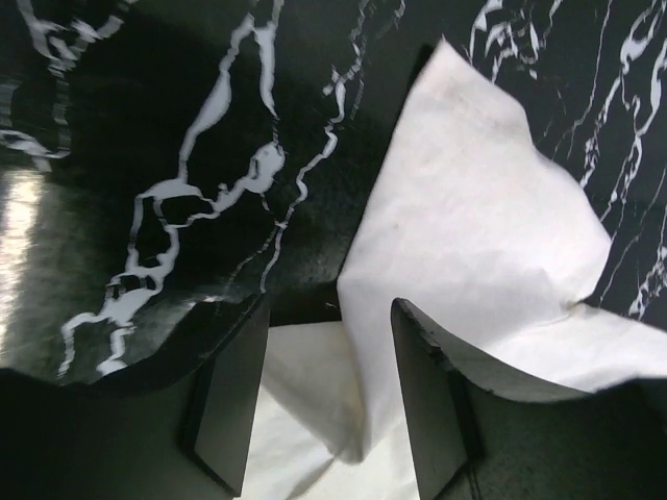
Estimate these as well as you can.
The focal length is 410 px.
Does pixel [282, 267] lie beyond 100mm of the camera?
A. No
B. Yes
B

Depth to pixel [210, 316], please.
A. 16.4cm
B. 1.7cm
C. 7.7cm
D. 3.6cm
A

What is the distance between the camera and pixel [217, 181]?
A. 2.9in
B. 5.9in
B

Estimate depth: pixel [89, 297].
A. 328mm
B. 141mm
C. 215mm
B

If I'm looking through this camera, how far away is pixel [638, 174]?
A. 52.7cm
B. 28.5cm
B

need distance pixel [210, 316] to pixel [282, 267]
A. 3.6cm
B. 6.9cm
A

